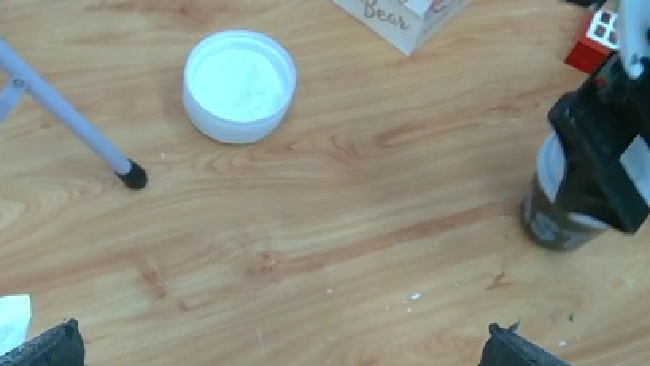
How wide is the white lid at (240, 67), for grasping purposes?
3.7 inches
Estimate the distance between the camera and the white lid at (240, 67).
22.9 inches
